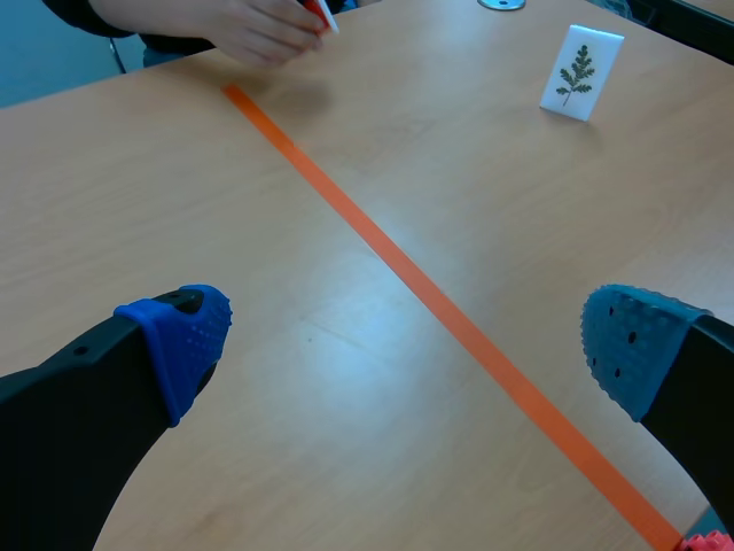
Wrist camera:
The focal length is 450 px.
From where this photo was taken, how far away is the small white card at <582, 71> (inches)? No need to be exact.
Depth: 19 inches.
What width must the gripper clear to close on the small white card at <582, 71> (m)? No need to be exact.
Roughly 0.06 meters.
